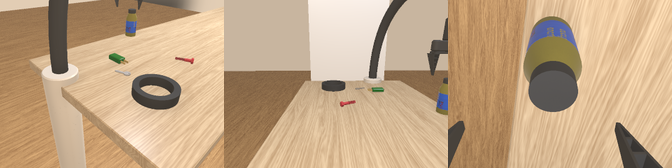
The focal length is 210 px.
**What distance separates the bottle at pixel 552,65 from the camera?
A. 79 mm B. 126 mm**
B. 126 mm

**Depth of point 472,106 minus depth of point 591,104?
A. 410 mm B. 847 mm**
B. 847 mm

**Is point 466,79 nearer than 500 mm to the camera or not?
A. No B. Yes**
A. No

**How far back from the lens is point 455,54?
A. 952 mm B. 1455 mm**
A. 952 mm

